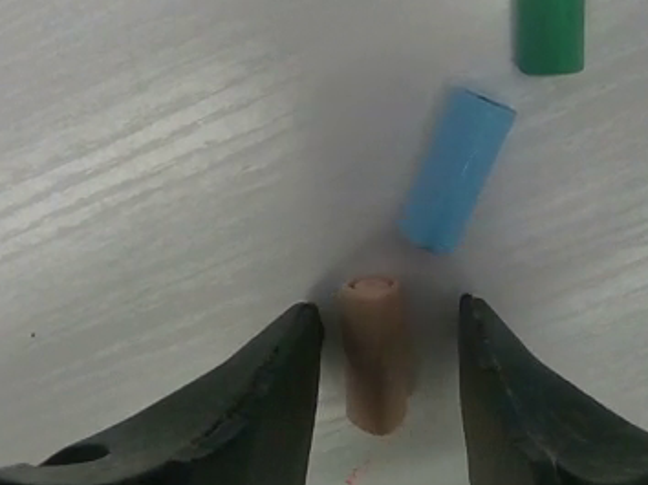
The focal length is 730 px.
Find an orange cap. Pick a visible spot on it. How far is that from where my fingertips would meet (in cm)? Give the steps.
Where the fingertips would meet: at (388, 318), depth ≈ 14.9 cm
Orange cap: at (376, 354), depth ≈ 14.5 cm
Forward = object depth - fingertip depth = 14.5 - 14.9 = -0.4 cm
Right of the fingertips ≈ -0.2 cm
Down from the fingertips ≈ 0.7 cm
Distance = √(forward² + right² + down²) = √((-0.4)² + (-0.2)² + 0.7²) = 0.8 cm
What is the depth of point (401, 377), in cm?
14.9
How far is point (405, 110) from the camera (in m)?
0.139
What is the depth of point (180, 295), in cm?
14.8
